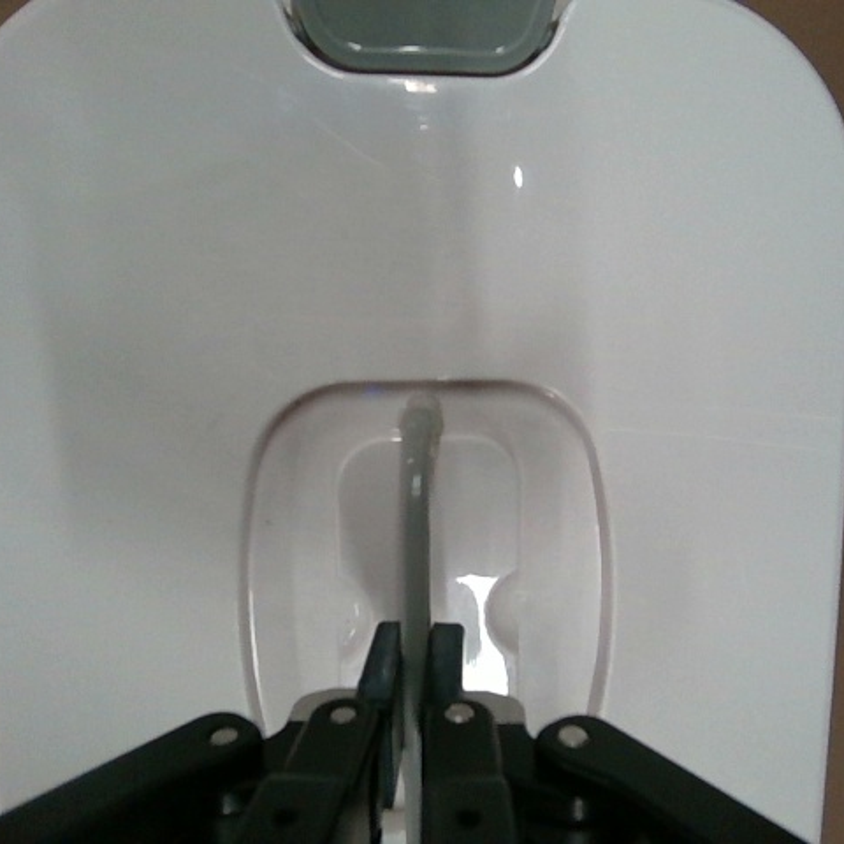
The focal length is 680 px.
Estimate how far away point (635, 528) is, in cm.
19.1
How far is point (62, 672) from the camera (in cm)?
18.0
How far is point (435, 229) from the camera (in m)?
0.17
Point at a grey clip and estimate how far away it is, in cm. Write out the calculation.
Pixel: (421, 36)
Endpoints: (299, 38), (551, 38)
Size in pixels = 551 - 299 = 252 px
Physical size ≈ 6.1 cm
Distance = focal length · physical size / size in pixels = 680 · 6.1 / 252 = 16.5 cm
